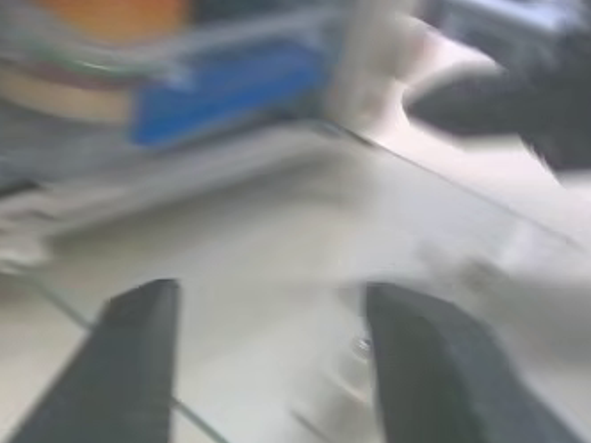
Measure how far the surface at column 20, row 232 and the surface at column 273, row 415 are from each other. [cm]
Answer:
roughly 10.6 cm
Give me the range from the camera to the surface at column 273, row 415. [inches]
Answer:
It's roughly 8.7 in from the lens.
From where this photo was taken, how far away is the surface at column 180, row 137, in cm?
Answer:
It's roughly 29.7 cm from the lens.
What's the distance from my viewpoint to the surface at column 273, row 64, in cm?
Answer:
The surface at column 273, row 64 sits about 34.2 cm away.
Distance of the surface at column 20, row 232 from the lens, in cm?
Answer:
The depth is 23.3 cm.
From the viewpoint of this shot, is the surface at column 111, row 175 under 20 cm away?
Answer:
nope
